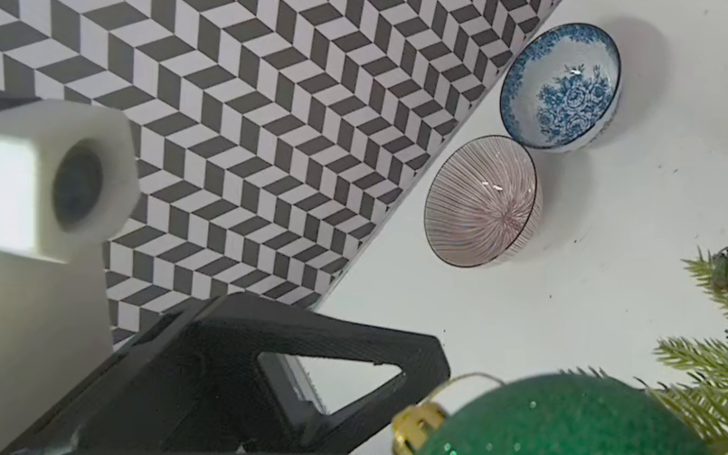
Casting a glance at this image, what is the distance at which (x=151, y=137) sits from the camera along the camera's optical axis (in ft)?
1.927

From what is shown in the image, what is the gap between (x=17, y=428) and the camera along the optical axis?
0.182 meters

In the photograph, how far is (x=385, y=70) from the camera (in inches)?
25.78

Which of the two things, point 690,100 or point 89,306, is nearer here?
point 89,306

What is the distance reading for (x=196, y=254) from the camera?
68.2 cm

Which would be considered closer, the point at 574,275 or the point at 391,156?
the point at 574,275

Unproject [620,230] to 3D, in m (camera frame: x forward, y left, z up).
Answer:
(0.481, -0.216, -0.003)

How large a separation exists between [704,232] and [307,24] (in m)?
0.397

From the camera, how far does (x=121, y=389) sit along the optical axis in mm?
187

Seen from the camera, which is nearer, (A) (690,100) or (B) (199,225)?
(A) (690,100)

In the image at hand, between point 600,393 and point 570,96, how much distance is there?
0.527 meters

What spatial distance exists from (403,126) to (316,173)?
0.112 m

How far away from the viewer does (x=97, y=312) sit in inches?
7.91

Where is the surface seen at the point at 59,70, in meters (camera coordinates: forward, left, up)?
(0.527, 0.229, 0.118)

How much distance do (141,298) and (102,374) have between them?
502 millimetres

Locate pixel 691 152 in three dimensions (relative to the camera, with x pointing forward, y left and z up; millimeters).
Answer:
(462, -274, 57)

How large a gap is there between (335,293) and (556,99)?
31.0cm

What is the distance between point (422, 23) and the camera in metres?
0.641

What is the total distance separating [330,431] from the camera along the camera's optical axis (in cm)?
20.9

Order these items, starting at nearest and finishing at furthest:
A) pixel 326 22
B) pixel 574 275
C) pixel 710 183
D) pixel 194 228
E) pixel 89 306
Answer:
1. pixel 89 306
2. pixel 710 183
3. pixel 574 275
4. pixel 326 22
5. pixel 194 228

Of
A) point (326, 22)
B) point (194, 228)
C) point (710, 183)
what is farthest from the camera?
point (194, 228)

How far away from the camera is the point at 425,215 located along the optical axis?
58.9 centimetres

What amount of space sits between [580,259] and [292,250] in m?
0.353
